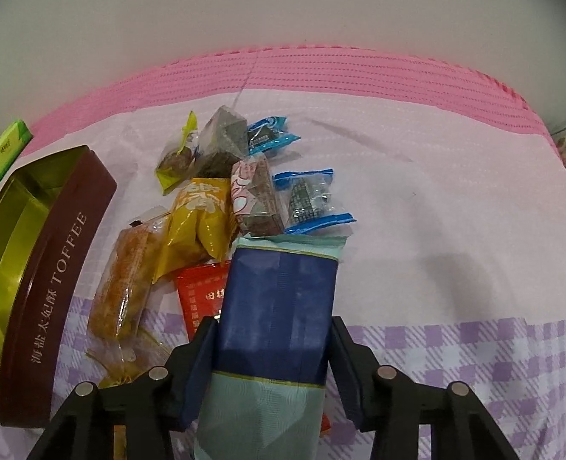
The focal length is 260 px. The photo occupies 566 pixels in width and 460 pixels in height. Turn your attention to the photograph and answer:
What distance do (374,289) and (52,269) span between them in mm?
216

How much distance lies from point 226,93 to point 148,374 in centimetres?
29.3

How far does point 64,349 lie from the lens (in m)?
0.12

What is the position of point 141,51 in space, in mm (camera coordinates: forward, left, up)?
(326, 236, 317)

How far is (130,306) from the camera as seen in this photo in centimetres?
12.1

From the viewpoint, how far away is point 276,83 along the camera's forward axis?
0.911 ft

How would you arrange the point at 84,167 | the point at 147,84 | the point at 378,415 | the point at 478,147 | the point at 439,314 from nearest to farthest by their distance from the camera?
the point at 378,415, the point at 439,314, the point at 84,167, the point at 478,147, the point at 147,84

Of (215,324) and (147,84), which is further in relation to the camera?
(147,84)

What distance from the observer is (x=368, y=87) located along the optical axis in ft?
0.88

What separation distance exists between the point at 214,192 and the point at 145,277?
0.06 metres

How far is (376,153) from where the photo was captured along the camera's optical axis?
20.2cm

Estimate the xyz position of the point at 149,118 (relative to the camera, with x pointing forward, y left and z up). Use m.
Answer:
(0.263, 0.156, 0.136)

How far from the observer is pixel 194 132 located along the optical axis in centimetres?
17.2

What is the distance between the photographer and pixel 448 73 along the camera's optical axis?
0.28 m

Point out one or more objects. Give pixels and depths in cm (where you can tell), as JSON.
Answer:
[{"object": "brown outer wall", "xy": [56, 280], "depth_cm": 13.3}, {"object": "red packet", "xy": [200, 294], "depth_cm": 13.3}, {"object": "clear-wrapped pastry", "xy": [123, 289]}, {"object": "yellow packet", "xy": [200, 217], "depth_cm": 13.6}]

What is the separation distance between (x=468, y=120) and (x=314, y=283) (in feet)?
0.95

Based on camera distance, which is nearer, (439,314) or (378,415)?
(378,415)

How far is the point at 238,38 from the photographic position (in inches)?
12.90
